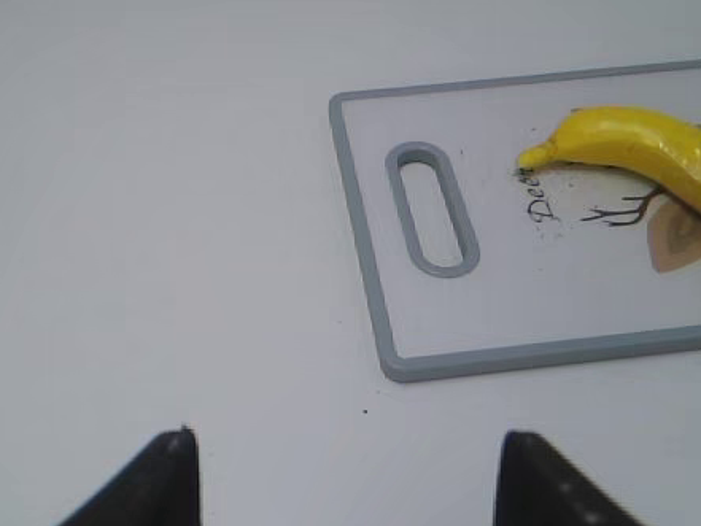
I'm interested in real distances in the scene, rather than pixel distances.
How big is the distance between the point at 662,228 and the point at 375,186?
16.6 cm

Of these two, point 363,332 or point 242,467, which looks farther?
point 363,332

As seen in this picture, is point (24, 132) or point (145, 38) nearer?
point (24, 132)

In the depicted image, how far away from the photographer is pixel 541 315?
0.41 meters

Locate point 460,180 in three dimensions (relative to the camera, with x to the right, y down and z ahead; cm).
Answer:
(6.7, -5.0, 47.8)

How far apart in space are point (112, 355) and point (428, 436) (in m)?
0.17

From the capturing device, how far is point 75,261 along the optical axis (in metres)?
0.44

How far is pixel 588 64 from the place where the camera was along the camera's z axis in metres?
0.56

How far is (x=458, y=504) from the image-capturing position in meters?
0.35

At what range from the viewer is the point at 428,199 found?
1.548 feet

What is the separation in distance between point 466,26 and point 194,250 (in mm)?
285

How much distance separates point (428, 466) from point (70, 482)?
0.540 feet

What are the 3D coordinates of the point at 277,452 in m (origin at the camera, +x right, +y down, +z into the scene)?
(-0.035, 0.089, 0.365)

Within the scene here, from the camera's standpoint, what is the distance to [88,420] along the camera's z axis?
37.4cm

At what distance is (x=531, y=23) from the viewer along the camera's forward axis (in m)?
0.59

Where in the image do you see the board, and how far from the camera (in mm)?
(363, 243), 443 mm

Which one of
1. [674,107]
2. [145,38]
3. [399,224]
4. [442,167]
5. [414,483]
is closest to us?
[414,483]

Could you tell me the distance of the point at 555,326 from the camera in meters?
0.41
